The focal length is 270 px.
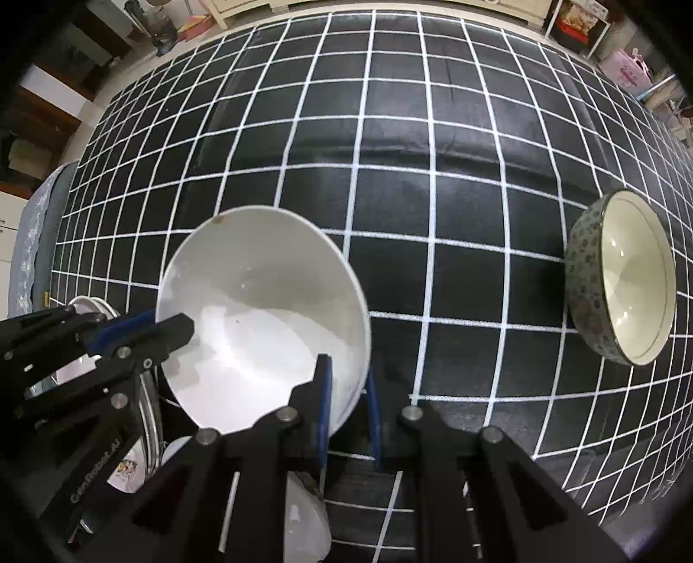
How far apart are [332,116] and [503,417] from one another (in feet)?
0.952

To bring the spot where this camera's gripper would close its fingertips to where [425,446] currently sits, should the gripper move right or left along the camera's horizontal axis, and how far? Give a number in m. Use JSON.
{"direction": "right", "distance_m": 0.019}

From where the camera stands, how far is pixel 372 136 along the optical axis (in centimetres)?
19.1

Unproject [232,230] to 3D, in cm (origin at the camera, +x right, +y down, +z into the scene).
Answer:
(-6.0, -3.3, 12.3)

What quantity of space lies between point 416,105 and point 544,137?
0.132 meters

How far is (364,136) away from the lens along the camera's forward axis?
19.2 centimetres

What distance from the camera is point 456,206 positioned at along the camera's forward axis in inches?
7.04

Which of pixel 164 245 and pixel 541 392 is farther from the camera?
pixel 164 245

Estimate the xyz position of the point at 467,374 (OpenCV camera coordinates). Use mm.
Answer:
(85, 57, 170)

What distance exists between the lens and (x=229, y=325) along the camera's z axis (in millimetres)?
149

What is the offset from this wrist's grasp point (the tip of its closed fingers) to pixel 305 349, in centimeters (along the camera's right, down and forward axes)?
(-2.6, -0.5, 2.1)

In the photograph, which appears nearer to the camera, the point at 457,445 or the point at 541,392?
the point at 457,445

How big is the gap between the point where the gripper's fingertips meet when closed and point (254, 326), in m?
0.064

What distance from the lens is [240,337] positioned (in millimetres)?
149

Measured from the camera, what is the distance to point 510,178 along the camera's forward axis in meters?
0.173

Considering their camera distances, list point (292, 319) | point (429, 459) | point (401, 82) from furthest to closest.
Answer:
point (401, 82)
point (292, 319)
point (429, 459)

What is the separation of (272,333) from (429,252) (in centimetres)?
11.9

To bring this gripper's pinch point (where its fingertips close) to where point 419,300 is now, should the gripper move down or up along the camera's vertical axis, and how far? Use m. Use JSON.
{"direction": "up", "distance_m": 0.032}

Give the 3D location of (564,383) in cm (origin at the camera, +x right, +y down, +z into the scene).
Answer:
(18.0, 7.4, 15.7)

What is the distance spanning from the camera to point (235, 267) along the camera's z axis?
0.142m

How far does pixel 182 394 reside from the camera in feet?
0.404

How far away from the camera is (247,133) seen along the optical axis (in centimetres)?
20.9

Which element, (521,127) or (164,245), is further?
(164,245)

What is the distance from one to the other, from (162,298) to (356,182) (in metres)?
0.158

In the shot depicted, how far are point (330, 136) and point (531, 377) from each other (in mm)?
256

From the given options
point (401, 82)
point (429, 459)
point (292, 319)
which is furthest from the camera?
point (401, 82)

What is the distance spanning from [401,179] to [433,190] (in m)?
0.026
